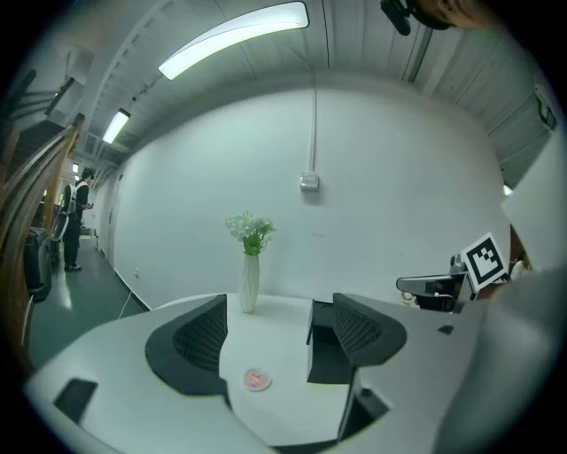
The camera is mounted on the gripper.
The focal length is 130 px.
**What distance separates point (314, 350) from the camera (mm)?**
244mm.

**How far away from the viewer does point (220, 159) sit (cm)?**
About 87.0cm from the camera.

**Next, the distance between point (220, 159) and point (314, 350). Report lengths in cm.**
Approximately 115.3cm.

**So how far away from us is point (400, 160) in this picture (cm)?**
Roughly 57.0cm.

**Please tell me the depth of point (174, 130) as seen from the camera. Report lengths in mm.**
Point (174, 130) sits about 1179mm away.

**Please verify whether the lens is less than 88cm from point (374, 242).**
Yes.

